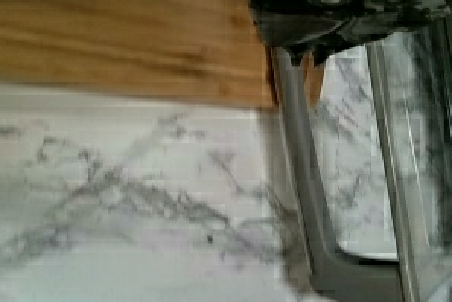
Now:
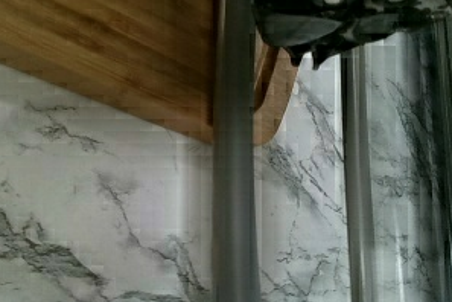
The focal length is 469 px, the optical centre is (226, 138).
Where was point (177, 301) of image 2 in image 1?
[272, 220]
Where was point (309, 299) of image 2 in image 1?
[354, 201]
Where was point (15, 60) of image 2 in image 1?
[150, 95]
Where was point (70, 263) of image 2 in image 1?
[208, 212]
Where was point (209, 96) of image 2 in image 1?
[271, 84]
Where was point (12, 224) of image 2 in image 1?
[172, 197]
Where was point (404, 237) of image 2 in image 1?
[416, 142]
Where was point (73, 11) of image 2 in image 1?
[178, 53]
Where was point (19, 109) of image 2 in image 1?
[156, 125]
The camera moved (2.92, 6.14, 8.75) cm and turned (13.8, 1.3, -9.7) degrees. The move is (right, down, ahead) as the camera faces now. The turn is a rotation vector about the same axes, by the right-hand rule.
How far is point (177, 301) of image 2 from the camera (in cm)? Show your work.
Same point in image 1: (272, 220)
Lens distortion: small
Corrected for the turn = (272, 220) rotated by (-13.8, -1.3, 9.7) degrees = (239, 350)
Disparity in x = 239 - 177 = 62 px
Pixels from centre = 239 - 226 = 13 px
Depth = (focal length · move right - pixels from centre · move ahead) / disparity = (469 · 2.92 - 13 · 8.75) / 62 = (1369.48 - 113.75) / 62 = 1255.73 / 62 = 20.3 cm
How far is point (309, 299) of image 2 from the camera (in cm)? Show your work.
Same point in image 1: (354, 201)
Lens distortion: small
Corrected for the turn = (354, 201) rotated by (-13.8, -1.3, 9.7) degrees = (328, 343)
Disparity in y = 343 - 299 = 44 px
Pixels from centre = 343 - 138 = 205 px
Depth = (focal length · move down - pixels from centre · move ahead) / disparity = (469 · 6.14 - 205 · 8.75) / 44 = (2879.66 - 1793.75) / 44 = 1085.91 / 44 = 24.7 cm
